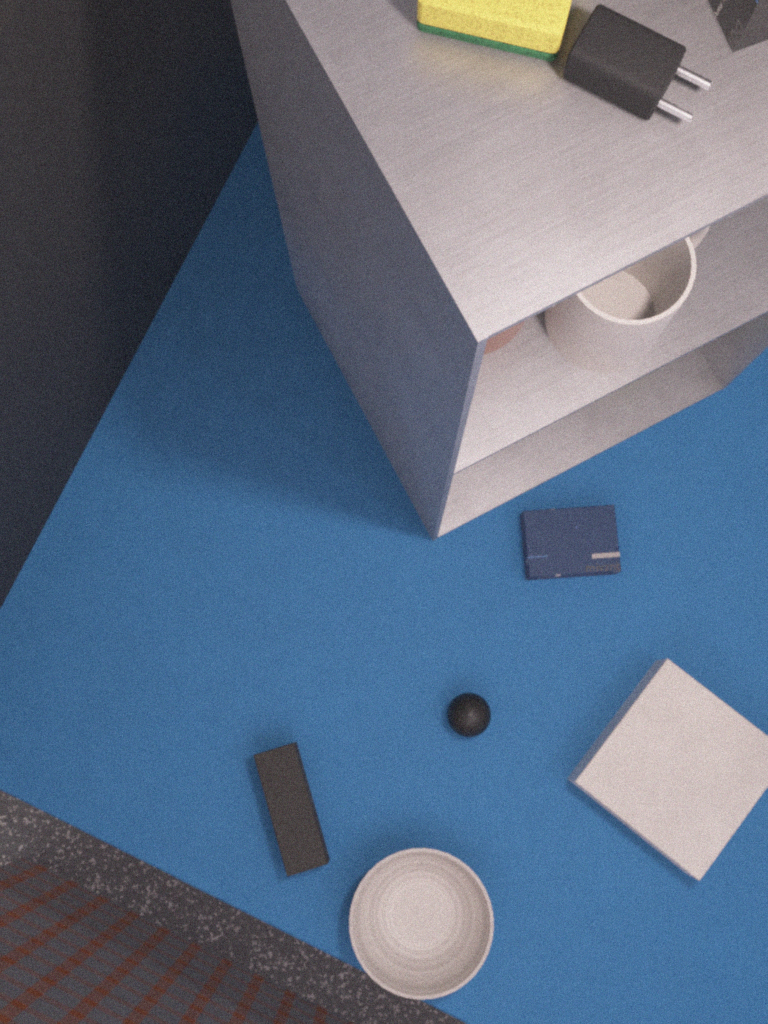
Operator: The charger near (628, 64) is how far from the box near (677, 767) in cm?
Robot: 71
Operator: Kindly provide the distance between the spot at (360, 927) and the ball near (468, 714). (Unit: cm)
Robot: 22
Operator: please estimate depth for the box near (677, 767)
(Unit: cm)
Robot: 106
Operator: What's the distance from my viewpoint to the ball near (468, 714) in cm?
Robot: 108
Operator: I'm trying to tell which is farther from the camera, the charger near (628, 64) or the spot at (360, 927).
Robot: spot at (360, 927)
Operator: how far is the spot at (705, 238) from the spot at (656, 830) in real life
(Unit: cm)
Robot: 53
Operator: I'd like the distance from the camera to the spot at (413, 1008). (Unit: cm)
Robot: 171
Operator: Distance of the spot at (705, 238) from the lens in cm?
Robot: 87
